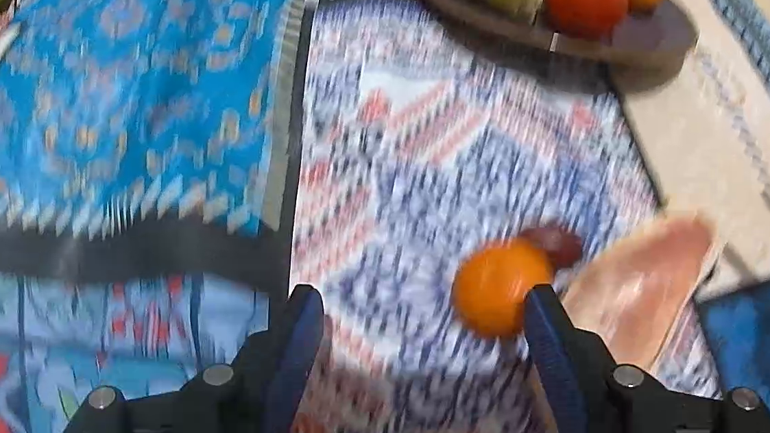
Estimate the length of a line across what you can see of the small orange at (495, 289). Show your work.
True span ≈ 3.7 cm
Opposite edges: (471, 330), (526, 240)
Span in the image = √((526 − 471)² + (330 − 240)²) = 105 px
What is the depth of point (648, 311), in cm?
12.6
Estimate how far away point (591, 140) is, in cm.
19.8
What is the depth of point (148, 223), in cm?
14.0
